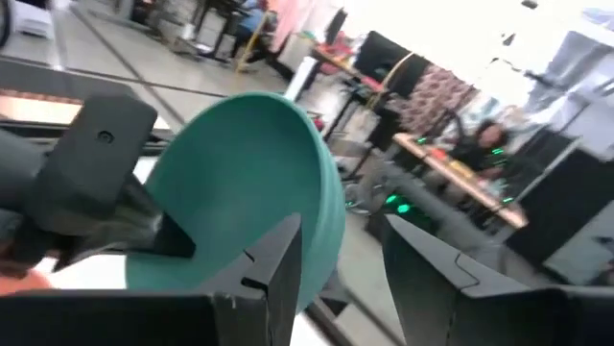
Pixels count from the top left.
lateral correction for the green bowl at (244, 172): left
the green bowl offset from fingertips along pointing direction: 14 centimetres
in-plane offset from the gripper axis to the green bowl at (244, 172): left by 6 centimetres and down by 3 centimetres
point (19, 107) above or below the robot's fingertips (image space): above
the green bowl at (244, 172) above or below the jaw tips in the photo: above
